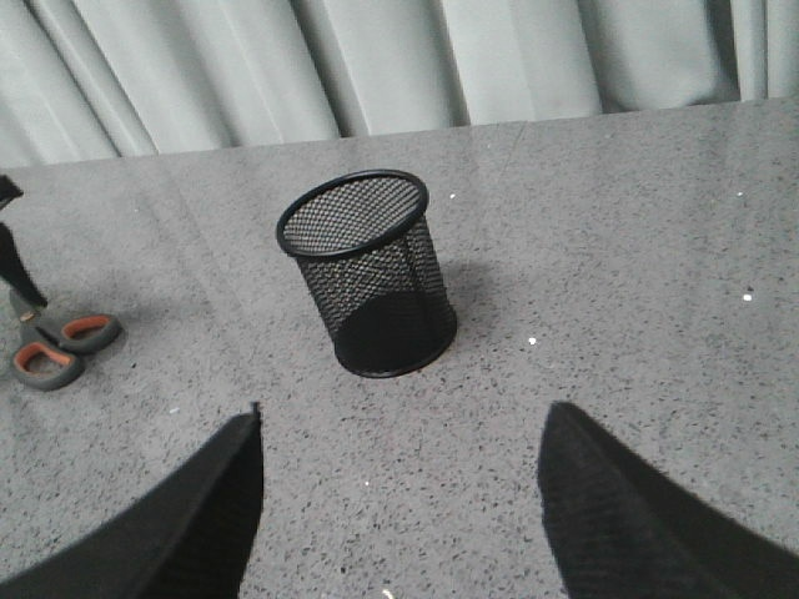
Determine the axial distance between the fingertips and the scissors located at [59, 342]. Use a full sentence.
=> Depth-wise, along the approach, the scissors located at [59, 342] lie in front of the fingers by 13.3 in.
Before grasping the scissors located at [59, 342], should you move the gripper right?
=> No.
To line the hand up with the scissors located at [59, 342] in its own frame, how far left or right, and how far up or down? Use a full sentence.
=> In the gripper's own frame, pointing the fingers straight at the scissors located at [59, 342] calls for a shift of 10.4 in left and 5.4 in down.
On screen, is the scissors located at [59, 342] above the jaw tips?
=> Yes.
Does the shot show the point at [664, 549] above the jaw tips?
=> No.
